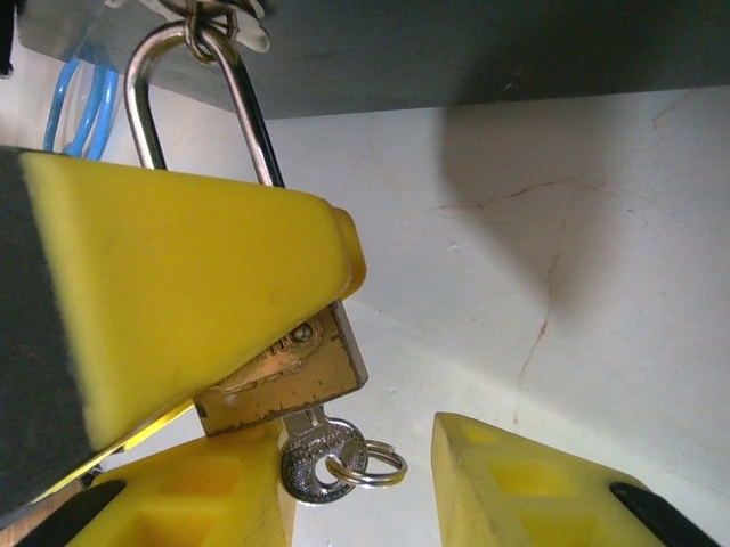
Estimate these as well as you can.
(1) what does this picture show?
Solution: a close-up of a hanging padlock with a key in it, partly hidden behind a yellow gripper finger, with more yellow gripper parts along the bottom and a pale surface behind.
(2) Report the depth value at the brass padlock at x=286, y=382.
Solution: About 72 mm.
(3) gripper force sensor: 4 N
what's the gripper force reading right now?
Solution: 4 N
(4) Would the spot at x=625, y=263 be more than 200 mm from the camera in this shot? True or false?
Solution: False.
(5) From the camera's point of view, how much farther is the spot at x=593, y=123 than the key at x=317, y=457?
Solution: About 23 mm.
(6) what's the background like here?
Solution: it's mostly a plain whitish surface with a dark grey panel across the top.
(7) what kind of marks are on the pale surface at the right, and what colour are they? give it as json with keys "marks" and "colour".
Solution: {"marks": "thin, uneven lines", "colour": "reddish"}
